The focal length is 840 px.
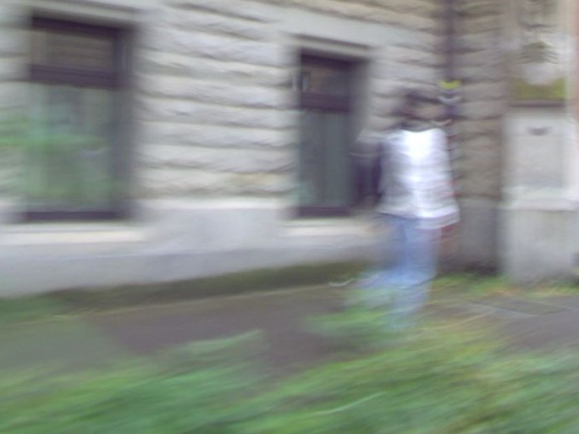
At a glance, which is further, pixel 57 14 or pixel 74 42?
pixel 74 42

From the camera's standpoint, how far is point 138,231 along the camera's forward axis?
712 centimetres

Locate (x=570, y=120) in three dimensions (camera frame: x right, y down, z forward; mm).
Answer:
(3028, -1010, 9017)

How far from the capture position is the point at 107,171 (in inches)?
290

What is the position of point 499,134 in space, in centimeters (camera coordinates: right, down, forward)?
(226, -86, 898)

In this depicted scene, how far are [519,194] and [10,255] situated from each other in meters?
4.86

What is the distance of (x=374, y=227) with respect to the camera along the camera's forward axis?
20.2ft

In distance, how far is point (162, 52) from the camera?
7198mm

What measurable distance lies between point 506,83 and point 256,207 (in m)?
3.08

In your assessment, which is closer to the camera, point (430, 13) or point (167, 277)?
point (167, 277)

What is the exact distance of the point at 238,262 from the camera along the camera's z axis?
7735 millimetres

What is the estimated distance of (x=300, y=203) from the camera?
859 cm

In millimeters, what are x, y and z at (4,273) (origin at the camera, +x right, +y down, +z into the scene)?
(-2155, 408, 6415)

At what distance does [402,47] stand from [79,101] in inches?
144

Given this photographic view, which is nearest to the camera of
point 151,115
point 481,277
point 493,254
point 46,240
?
point 46,240

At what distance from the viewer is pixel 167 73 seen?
7.24 metres

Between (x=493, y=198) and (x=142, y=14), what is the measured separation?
13.8 ft

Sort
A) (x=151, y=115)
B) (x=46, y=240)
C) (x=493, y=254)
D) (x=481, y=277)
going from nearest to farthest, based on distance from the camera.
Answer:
(x=46, y=240)
(x=151, y=115)
(x=481, y=277)
(x=493, y=254)

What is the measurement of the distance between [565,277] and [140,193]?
13.7 ft

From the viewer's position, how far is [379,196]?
18.6 ft

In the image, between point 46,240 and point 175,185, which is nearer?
point 46,240

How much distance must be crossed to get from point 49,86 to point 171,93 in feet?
3.36

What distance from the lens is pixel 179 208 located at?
288 inches
